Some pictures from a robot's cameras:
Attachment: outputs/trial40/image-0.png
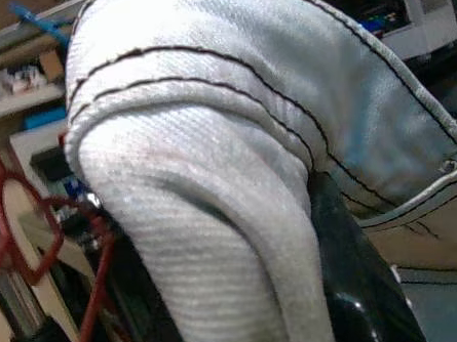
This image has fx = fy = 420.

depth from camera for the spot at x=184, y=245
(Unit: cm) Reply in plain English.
The spot at x=184, y=245 is at a depth of 8.0 cm.

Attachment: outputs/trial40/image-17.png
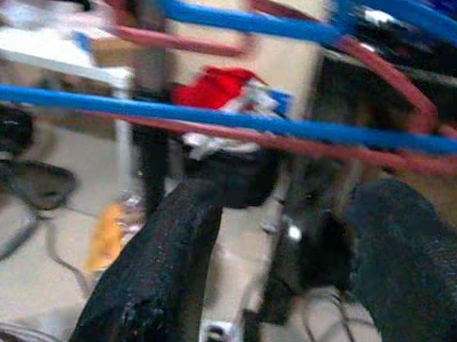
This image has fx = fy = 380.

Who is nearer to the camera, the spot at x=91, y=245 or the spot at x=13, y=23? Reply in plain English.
Of the spot at x=13, y=23 and the spot at x=91, y=245, the one nearer the lens is the spot at x=91, y=245.

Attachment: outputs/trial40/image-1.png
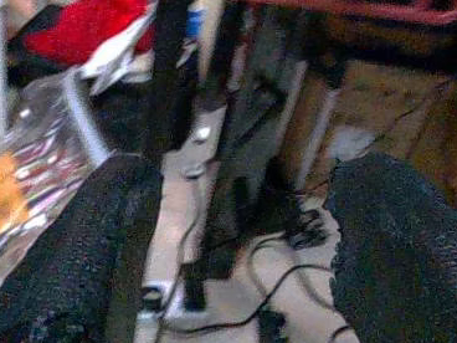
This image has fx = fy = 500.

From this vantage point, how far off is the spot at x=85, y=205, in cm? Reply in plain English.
The distance from the camera to the spot at x=85, y=205 is 7.4 cm.

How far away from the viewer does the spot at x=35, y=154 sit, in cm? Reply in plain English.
From the lens, the spot at x=35, y=154 is about 104.1 cm away.

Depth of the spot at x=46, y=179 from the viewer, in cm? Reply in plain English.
Along the camera's viewing axis, the spot at x=46, y=179 is 101.4 cm out.

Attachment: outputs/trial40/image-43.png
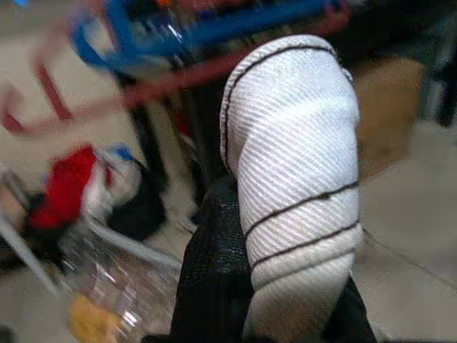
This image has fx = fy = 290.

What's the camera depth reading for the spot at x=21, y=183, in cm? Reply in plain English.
Measured from the camera, the spot at x=21, y=183 is 119.5 cm away.

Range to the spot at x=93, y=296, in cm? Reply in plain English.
The spot at x=93, y=296 has a depth from the camera of 85.2 cm.

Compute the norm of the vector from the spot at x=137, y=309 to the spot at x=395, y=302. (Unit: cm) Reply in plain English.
The distance separating the spot at x=137, y=309 and the spot at x=395, y=302 is roughly 73.1 cm.

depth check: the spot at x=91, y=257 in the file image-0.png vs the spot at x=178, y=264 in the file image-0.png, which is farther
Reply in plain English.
Of the spot at x=91, y=257 in the file image-0.png and the spot at x=178, y=264 in the file image-0.png, the more distant from the viewpoint is the spot at x=91, y=257 in the file image-0.png.

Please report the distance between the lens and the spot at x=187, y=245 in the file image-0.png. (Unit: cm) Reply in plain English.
Relative to the camera, the spot at x=187, y=245 in the file image-0.png sits at a depth of 8.0 cm.

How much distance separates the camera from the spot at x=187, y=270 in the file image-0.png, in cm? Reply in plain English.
The range from the camera to the spot at x=187, y=270 in the file image-0.png is 8.0 cm.

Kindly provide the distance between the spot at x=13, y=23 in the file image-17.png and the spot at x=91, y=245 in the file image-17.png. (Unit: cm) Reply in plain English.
The spot at x=91, y=245 in the file image-17.png lies at a distance from the spot at x=13, y=23 in the file image-17.png of about 80.9 cm.

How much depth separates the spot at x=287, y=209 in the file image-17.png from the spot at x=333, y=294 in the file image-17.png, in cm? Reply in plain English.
Subtracting the depth of the spot at x=287, y=209 in the file image-17.png from that of the spot at x=333, y=294 in the file image-17.png gives 26.7 cm.

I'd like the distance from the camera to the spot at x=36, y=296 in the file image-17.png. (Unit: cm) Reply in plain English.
Measured from the camera, the spot at x=36, y=296 in the file image-17.png is 99.5 cm away.

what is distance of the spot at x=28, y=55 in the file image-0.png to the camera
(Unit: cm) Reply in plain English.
The spot at x=28, y=55 in the file image-0.png is at a depth of 27.2 cm.

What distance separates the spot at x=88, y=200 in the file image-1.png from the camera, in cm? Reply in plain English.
The z-distance from the camera to the spot at x=88, y=200 in the file image-1.png is 7.5 cm.

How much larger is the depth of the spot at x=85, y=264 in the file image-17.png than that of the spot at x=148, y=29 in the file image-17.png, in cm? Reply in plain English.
Along the optical axis, the spot at x=85, y=264 in the file image-17.png lies beyond the spot at x=148, y=29 in the file image-17.png by 83.3 cm.

